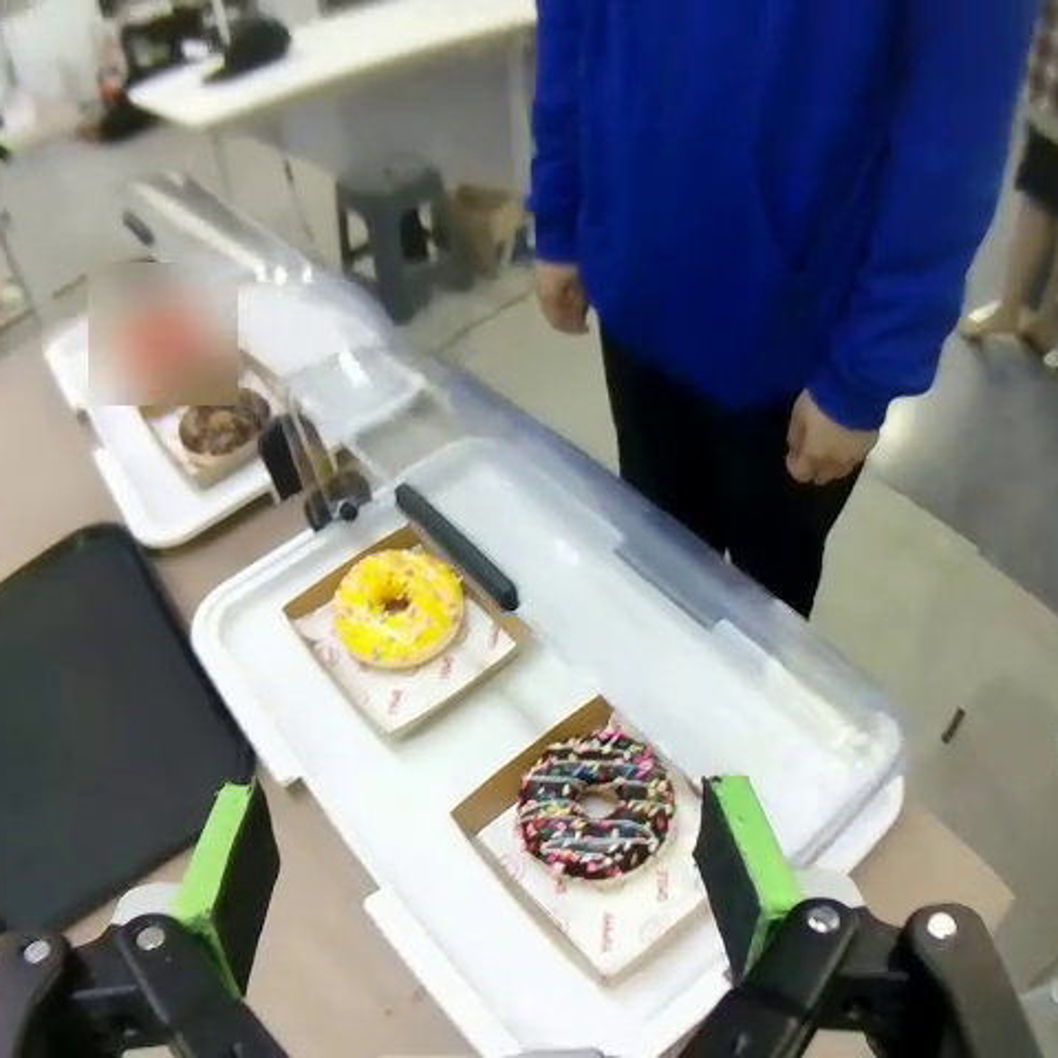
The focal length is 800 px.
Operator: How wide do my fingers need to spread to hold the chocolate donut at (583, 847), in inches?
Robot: My estimate is 3.7 inches.
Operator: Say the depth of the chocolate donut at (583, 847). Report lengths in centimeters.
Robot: Roughly 43.5 centimeters.
